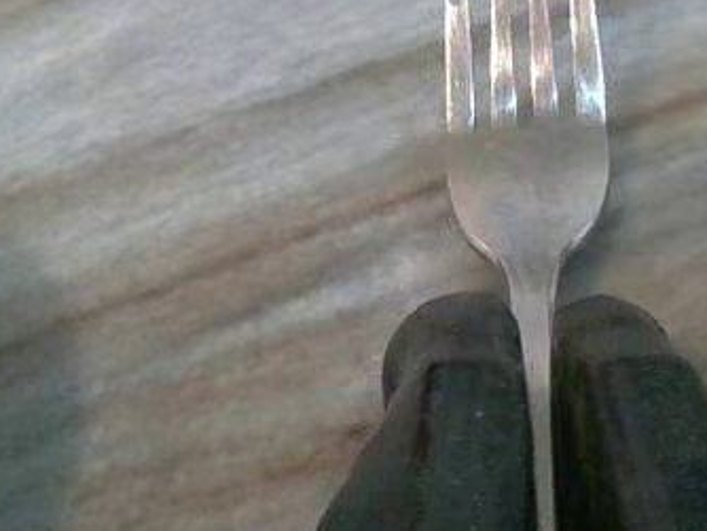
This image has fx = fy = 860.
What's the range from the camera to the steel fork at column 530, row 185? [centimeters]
Close to 12.8 centimeters.
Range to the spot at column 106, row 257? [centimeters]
About 15.5 centimeters from the camera.
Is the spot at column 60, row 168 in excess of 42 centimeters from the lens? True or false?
false
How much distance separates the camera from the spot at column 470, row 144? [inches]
The camera is 5.4 inches from the spot at column 470, row 144.
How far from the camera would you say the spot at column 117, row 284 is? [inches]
5.8 inches, roughly.
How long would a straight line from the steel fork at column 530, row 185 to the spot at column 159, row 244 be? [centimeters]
Just about 6.4 centimeters.
